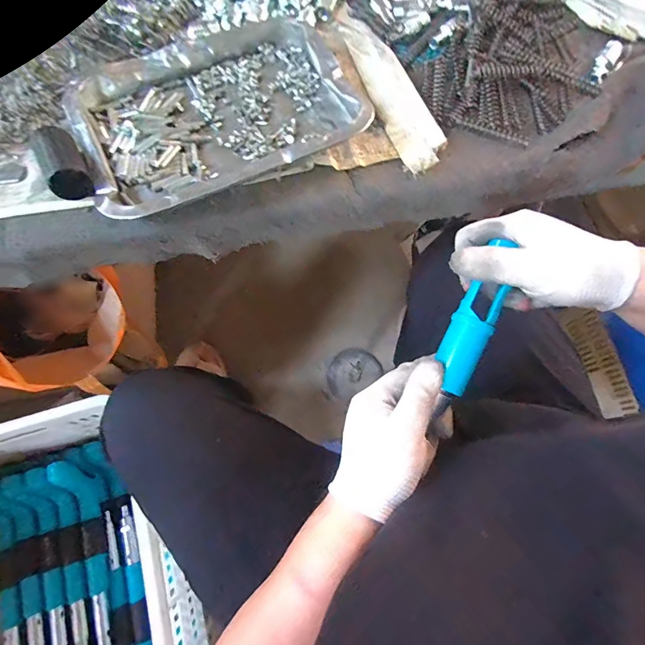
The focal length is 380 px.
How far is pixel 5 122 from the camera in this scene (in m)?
0.36

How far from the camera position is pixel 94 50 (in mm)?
384

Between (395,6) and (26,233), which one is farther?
(395,6)

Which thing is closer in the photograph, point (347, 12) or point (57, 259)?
point (57, 259)

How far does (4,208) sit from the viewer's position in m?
0.34

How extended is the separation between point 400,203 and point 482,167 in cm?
8.6

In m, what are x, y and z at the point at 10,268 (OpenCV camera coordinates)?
(-0.288, -0.050, 0.352)

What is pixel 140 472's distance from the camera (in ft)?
1.33

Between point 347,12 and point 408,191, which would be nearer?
point 408,191

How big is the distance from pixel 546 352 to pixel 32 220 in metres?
0.53

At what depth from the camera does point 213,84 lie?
396 mm

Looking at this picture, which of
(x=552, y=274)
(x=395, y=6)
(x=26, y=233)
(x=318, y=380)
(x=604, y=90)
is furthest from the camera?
(x=318, y=380)

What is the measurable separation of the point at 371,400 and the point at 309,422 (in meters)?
0.61

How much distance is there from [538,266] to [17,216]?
1.407ft

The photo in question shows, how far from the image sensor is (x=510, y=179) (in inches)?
14.62

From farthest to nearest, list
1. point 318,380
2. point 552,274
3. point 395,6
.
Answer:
point 318,380 → point 395,6 → point 552,274

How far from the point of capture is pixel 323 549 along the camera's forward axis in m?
0.26

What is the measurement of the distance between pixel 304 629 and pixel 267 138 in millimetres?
397

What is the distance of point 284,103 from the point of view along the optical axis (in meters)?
0.39

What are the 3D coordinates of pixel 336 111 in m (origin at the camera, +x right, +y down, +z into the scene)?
(0.013, -0.208, 0.375)

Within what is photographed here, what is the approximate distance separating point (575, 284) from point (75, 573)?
877mm

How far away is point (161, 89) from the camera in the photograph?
1.265 ft

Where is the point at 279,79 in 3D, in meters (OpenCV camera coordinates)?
(-0.045, -0.251, 0.394)
